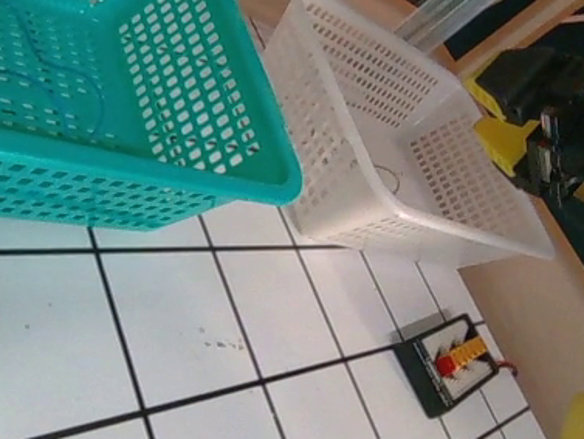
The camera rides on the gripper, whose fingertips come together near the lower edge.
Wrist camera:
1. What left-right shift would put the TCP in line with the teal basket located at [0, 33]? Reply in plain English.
The lateral shift required before the jaws line up with the teal basket is 0.171 metres to the left.
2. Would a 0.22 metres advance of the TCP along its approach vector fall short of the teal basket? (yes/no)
yes
